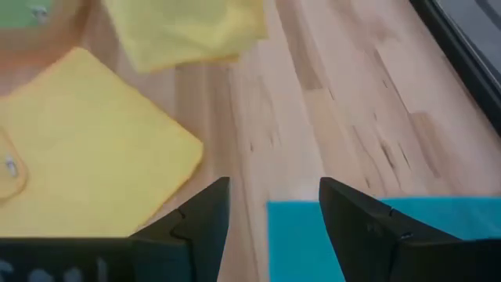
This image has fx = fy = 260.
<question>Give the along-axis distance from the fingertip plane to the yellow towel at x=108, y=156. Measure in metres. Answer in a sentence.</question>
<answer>The approach-axis offset between the TCP and the yellow towel at x=108, y=156 is 0.19 m.</answer>
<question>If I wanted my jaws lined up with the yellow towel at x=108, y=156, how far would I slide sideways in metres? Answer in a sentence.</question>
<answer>The lateral move that lines the hand up with the yellow towel at x=108, y=156 is 0.19 m left.</answer>
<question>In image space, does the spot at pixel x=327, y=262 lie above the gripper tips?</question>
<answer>No.</answer>
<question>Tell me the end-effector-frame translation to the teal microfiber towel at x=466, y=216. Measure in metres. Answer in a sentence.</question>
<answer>Move the gripper 0.22 m right, 0.11 m down and 0.13 m forward.</answer>
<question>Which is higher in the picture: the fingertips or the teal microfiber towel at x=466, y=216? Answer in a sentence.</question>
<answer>In the picture, the fingertips appear higher than the teal microfiber towel at x=466, y=216.</answer>
